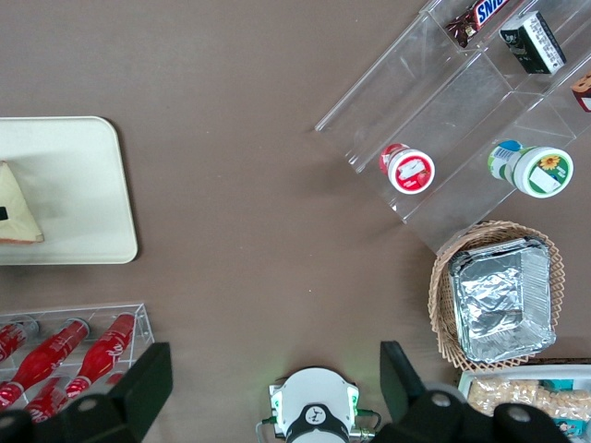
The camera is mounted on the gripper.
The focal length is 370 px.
1. camera to the tray located at x=84, y=184 distance pls
[a] 0.615 m
[b] 2.613 m
[c] 1.268 m
[d] 0.299 m
a
2. camera to the surface at x=118, y=247 distance pls
[a] 0.302 m
[b] 0.140 m
[c] 0.651 m
c
3. camera to the surface at x=345, y=134 distance pls
[a] 0.592 m
[b] 0.356 m
[c] 0.214 m
[d] 0.985 m
a
4. camera to the surface at x=307, y=25 distance pls
[a] 0.543 m
[b] 1.029 m
[c] 3.696 m
[d] 1.951 m
a
5. camera to the surface at x=259, y=119 distance pls
[a] 0.990 m
[b] 0.584 m
b
6. camera to the surface at x=448, y=36 distance pls
[a] 0.537 m
[b] 0.977 m
a
7. So how far is the surface at x=259, y=119 from the tray located at x=84, y=184?
[a] 0.223 m
[b] 0.313 m
b
